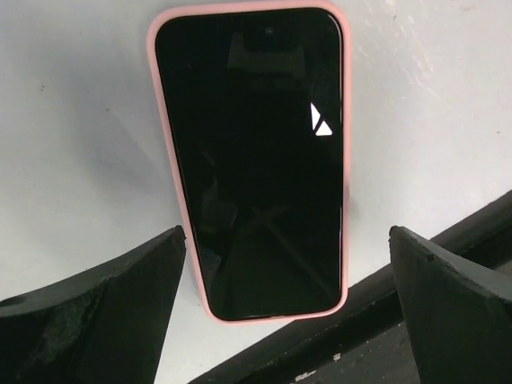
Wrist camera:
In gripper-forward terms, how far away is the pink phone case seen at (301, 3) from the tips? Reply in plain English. Still 5.3 centimetres.
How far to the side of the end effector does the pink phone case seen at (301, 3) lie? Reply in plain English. Maybe 0.6 centimetres to the right.
